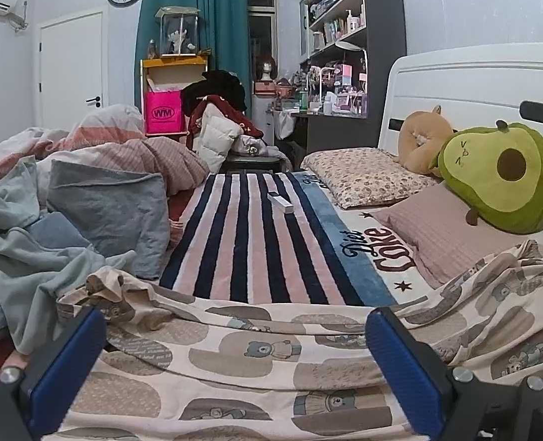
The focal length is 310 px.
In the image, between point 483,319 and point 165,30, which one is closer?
point 483,319

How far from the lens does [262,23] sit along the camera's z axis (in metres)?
2.71

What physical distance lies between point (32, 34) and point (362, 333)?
158.14 inches

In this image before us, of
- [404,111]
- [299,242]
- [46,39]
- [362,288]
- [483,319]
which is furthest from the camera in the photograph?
[46,39]

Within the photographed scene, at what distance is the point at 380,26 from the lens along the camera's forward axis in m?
1.36

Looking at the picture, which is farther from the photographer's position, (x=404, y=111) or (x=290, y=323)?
(x=404, y=111)

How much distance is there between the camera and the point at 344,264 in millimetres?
652

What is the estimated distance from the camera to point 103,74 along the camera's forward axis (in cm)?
257.7

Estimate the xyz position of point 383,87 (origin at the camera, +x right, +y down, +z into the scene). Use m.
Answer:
(0.625, -0.714, 1.479)

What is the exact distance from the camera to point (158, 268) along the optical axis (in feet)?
1.89

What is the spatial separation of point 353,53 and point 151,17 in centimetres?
196.2

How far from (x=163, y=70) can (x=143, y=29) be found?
0.52 m

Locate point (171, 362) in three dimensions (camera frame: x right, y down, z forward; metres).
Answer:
(-0.127, 0.188, 0.357)

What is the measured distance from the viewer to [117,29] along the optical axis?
2427 mm

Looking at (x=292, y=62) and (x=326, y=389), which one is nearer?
(x=326, y=389)

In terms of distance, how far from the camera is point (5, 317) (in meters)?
0.29

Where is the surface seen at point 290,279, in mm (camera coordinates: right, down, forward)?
(37, 116, 595)

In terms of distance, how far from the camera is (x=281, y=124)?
6.240 ft

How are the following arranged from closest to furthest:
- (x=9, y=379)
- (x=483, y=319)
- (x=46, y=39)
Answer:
(x=9, y=379)
(x=483, y=319)
(x=46, y=39)

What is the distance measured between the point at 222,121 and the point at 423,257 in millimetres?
1678

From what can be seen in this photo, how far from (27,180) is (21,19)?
10.522 ft

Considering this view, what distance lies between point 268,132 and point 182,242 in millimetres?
2338

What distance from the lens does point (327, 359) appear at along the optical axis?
1.248ft
